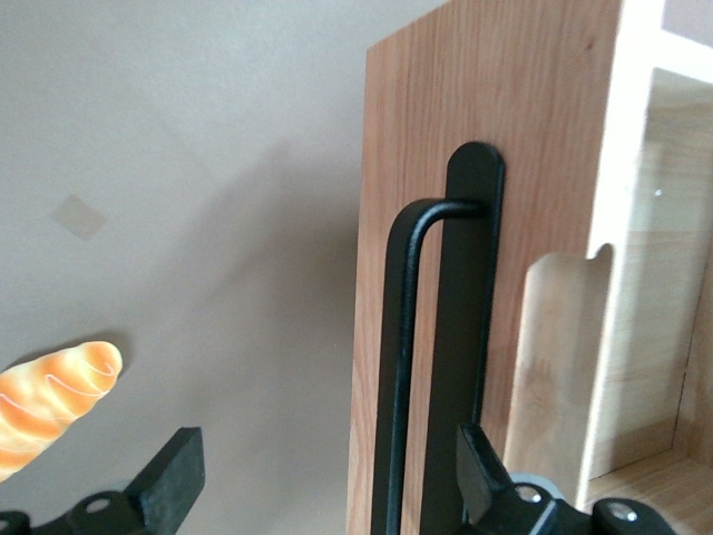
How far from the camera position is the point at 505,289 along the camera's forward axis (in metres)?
0.157

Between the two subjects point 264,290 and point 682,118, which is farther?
point 264,290

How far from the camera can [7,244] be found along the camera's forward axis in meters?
0.312

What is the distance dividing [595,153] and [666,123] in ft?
0.711

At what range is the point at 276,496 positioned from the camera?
0.451m

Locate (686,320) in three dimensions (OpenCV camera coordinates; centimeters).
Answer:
(26.3, 3.8, 34.5)

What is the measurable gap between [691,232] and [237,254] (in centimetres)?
36.4

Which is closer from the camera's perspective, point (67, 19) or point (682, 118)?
point (682, 118)

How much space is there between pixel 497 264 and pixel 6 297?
1.154 feet

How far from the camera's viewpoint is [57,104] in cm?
31.0

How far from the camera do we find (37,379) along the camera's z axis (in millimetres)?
320

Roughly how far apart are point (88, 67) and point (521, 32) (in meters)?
0.312

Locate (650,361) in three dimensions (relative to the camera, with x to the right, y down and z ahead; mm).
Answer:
(226, 69, 334)

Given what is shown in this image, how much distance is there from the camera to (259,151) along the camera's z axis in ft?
1.238

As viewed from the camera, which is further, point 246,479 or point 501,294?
point 246,479

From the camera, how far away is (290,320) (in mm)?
421

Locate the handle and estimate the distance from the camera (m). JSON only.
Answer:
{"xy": [402, 368], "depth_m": 0.159}

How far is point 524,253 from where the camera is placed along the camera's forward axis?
0.149 metres
